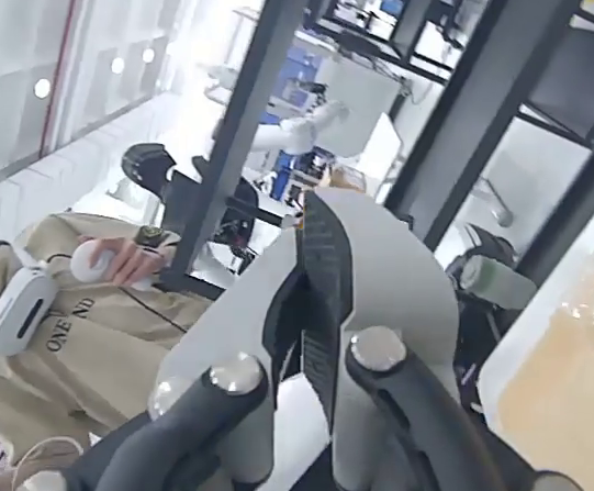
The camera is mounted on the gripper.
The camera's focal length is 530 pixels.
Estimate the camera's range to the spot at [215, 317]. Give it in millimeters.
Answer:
101 millimeters
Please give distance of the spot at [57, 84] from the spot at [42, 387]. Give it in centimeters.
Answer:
529.0 centimeters
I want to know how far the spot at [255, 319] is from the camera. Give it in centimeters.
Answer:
9.9 centimeters
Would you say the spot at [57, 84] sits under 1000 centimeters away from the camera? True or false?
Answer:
true
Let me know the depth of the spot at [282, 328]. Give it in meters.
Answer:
0.102 meters
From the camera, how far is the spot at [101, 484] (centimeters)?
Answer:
7.3 centimeters
